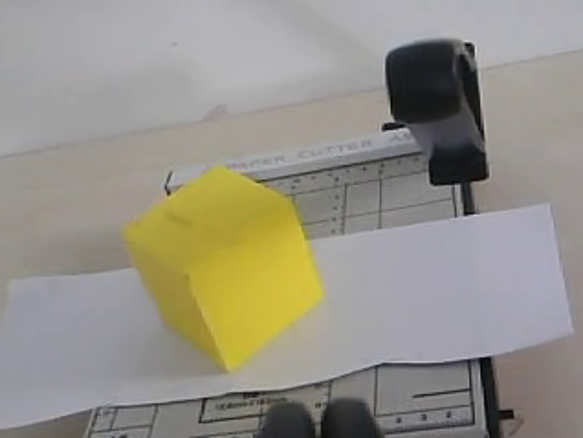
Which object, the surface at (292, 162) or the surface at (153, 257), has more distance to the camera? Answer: surface at (292, 162)
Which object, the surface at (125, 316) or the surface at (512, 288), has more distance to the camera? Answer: surface at (125, 316)
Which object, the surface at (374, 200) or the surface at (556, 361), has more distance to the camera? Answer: surface at (374, 200)
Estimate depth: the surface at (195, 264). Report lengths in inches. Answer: 15.2
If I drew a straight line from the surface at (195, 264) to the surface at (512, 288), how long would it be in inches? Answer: 5.6
